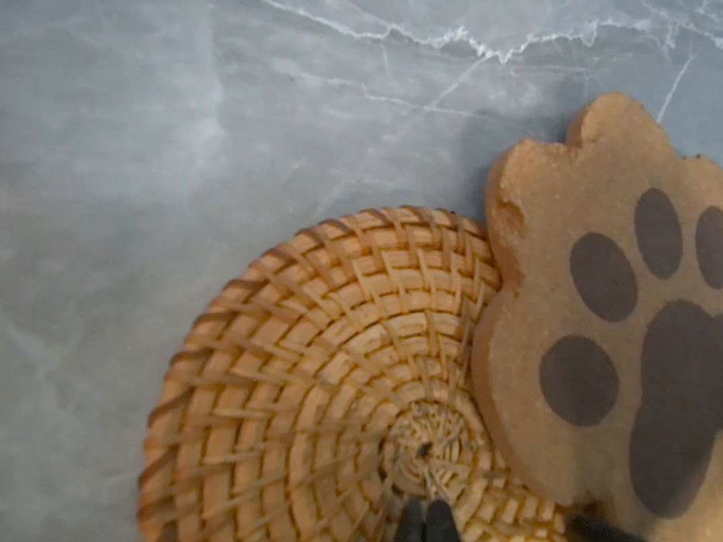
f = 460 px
[request] Guess how far the spot at (484, 219) is from the lens. Measure in cm. Just the number.
[reply] 11.9
[request] Guess how far the grey marble tabletop at (74, 80) is from the lens. Measure in cm. Just the number.
[reply] 10.2
[request] Guess how far the spot at (606, 49) is from the lens. Measure in cm. Just the number.
[reply] 13.9
[request] Guess how far the round tan woven rattan coaster at (299, 376) is from the lens. Measure in cm. Just the number.
[reply] 9.7
[request] Guess how far the spot at (501, 306) is from the lens. Measure in cm. Just the number.
[reply] 10.3
[request] Guess how far the spot at (635, 365) is from the lens. Measure in cm. Just the number.
[reply] 10.9
[request] How far is the spot at (94, 161) from where the picture was taken? Measure in cm. Just the number.
[reply] 10.1
